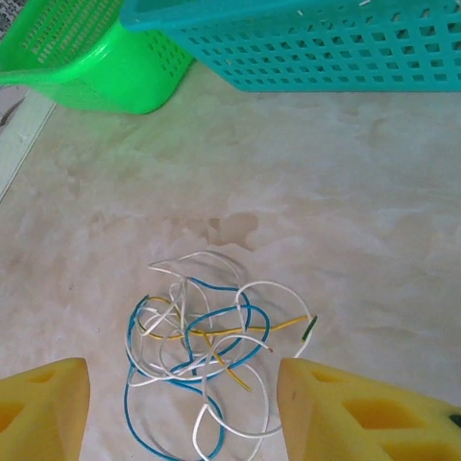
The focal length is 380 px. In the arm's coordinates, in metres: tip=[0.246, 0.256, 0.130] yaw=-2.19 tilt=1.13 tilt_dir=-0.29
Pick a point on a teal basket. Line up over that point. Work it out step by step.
Teal basket: pixel (265, 45)
Spot straight below the gripper: (325, 424)
Gap right in the picture ~ 0.025 m (measured in the arm's xy plane; from this camera angle, the point appears left of the landing spot)
Gap up in the picture ~ 0.197 m
Picture right, in the arm's axes = (cos(yaw), sin(yaw)) = (cos(-2.19), sin(-2.19)) = (-0.580, -0.814)
Picture up, in the arm's axes = (-sin(yaw), cos(yaw)) = (0.814, -0.580)
Move = gap right * picture right + gap up * picture up = 0.025 * (-0.580, -0.814) + 0.197 * (0.814, -0.580) = (0.146, -0.135) m
New position = tip + move = (0.246, 0.256) + (0.146, -0.135) = (0.392, 0.121) m
Length of the move = sqrt(0.146**2 + (-0.135)**2) = 0.199 m
Lined up to begin with (within 0.02 m)? 0.199 >= 0.02, so no
